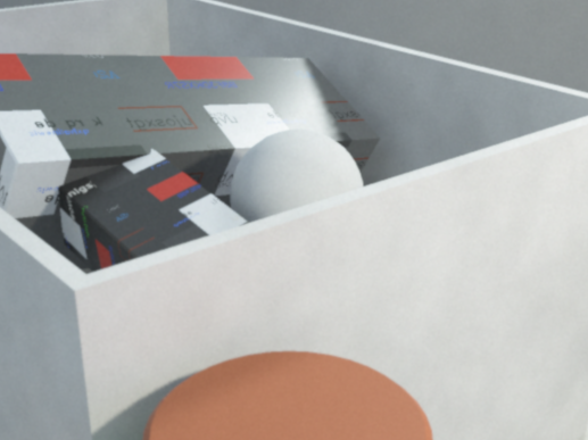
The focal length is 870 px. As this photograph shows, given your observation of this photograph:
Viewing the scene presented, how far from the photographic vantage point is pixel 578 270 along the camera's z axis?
379 mm

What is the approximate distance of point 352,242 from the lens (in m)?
0.280

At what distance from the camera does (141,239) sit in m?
0.334

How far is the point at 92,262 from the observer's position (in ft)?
1.209

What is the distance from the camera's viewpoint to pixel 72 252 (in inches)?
15.61

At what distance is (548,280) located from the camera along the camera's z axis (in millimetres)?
366

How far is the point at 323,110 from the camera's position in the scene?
0.466m

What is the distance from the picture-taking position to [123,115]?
15.38 inches

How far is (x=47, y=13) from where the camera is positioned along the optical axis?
0.581m
